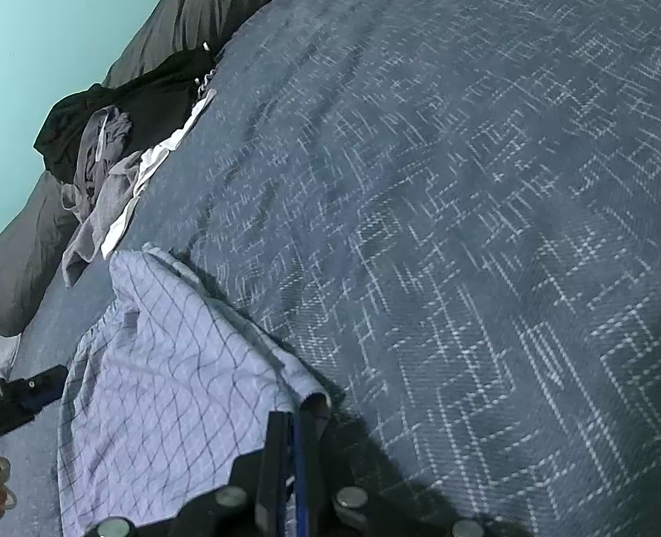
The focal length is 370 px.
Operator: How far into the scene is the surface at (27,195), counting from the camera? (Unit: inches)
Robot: About 39.2 inches from the camera.
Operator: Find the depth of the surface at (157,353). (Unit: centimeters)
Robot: I'd say 21.3 centimeters.
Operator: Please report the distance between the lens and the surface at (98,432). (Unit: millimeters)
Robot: I'd say 227 millimeters.
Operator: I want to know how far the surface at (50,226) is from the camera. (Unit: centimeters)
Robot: It's roughly 81.2 centimeters from the lens.
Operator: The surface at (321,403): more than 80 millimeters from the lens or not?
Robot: Yes
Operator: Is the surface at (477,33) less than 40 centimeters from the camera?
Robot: Yes
